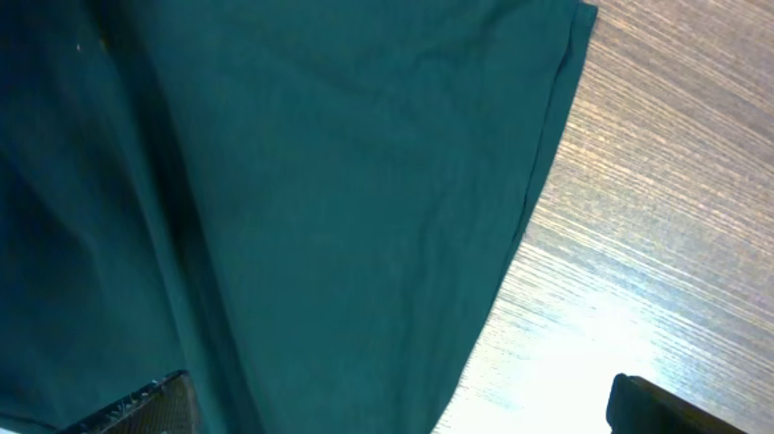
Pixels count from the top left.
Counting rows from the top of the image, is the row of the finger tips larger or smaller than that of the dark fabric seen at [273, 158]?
Larger
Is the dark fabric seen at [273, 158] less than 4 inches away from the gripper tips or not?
No
